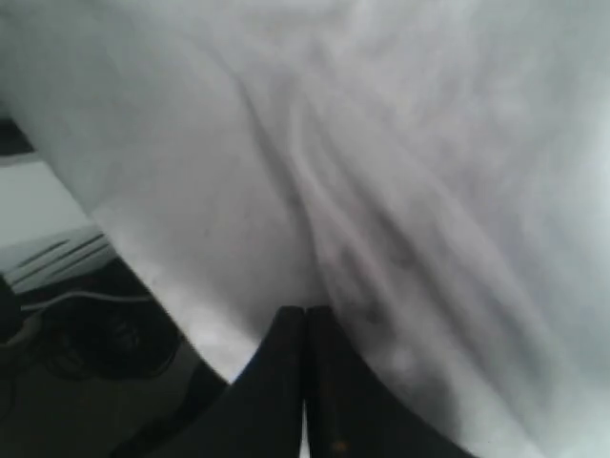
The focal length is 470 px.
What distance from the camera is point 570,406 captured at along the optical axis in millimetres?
120

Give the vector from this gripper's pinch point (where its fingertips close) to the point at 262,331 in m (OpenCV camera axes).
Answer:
(-0.011, 0.001, 0.008)

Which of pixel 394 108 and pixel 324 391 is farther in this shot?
pixel 394 108

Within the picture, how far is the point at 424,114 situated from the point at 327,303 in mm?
55

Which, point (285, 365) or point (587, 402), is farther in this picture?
point (587, 402)

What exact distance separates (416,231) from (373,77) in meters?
0.039

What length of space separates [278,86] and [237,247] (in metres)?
0.044

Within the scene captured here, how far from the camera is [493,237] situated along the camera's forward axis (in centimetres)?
11.7

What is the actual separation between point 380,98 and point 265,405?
7.6 cm

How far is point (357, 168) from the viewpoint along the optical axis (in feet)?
0.388

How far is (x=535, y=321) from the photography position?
0.387ft

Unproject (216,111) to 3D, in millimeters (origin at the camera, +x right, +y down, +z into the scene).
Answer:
(-23, -26, 122)

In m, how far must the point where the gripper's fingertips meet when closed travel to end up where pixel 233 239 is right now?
0.031

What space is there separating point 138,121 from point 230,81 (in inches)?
1.06

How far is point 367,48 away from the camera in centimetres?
11.4

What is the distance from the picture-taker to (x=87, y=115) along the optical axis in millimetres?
127

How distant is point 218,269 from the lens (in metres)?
0.128

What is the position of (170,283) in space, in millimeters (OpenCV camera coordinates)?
(-36, 20, 129)

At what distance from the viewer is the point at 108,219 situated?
0.128 m

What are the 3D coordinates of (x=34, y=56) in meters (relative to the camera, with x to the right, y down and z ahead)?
(-0.071, -0.040, 0.125)

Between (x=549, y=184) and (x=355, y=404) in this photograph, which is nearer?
(x=355, y=404)

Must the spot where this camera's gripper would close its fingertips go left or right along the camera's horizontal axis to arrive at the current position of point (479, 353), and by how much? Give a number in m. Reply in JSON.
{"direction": "right", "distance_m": 0.046}

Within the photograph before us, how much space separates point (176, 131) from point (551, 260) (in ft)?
0.327

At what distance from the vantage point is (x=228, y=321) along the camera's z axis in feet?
0.420
